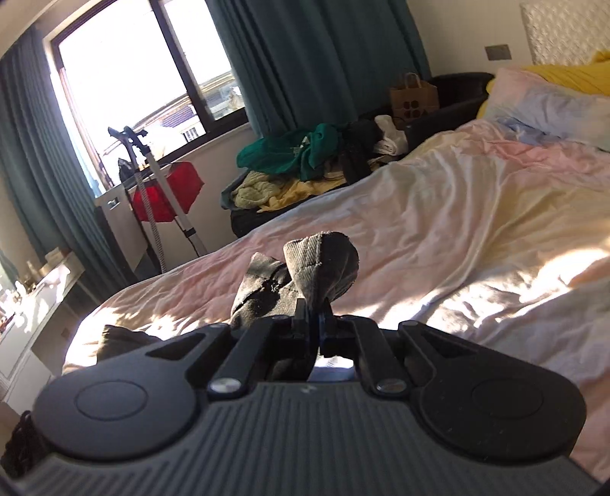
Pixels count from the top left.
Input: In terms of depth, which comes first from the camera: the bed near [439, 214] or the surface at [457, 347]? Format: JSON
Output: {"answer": "surface at [457, 347]"}
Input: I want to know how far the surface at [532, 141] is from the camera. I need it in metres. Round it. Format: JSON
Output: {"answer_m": 0.55}
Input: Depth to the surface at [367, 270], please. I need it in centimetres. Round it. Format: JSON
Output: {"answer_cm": 45}
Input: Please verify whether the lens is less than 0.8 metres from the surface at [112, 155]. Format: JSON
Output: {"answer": false}
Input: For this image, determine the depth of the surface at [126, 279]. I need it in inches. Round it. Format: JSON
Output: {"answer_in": 39}
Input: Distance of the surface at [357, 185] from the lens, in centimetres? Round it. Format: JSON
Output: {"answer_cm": 65}
